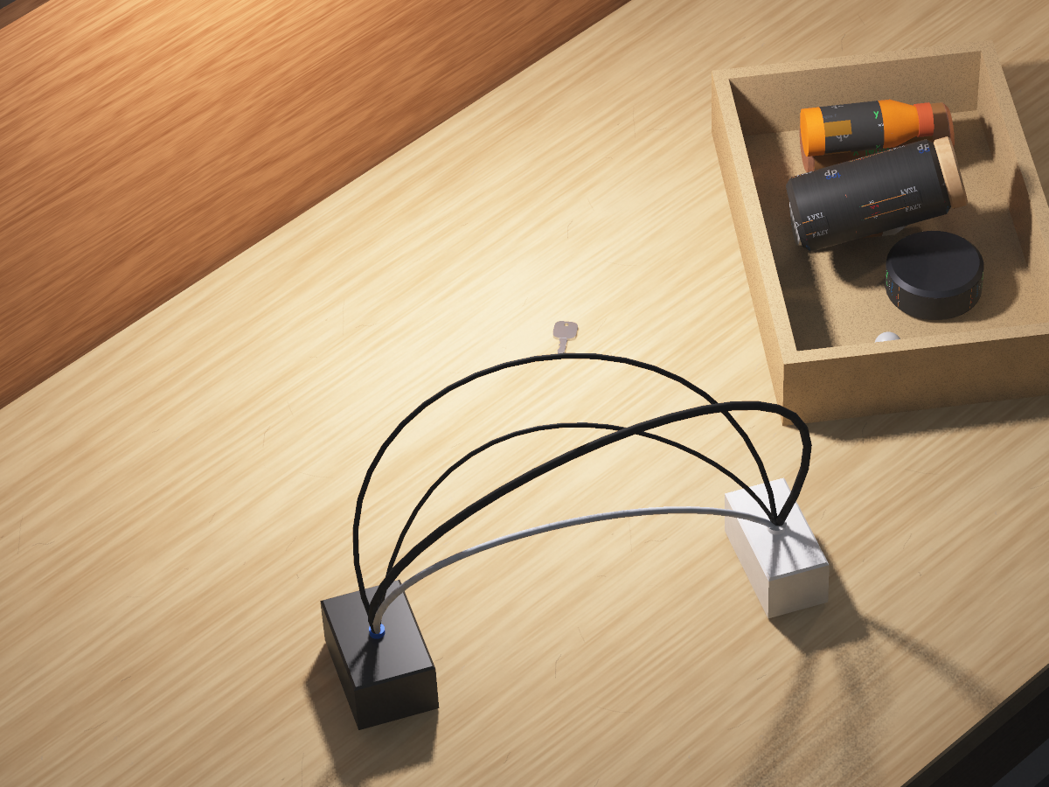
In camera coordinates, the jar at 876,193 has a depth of 3.0 meters.
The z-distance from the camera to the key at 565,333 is 3.1 meters.
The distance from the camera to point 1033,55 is 3.3 meters.
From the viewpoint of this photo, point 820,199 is 3.0 meters away.
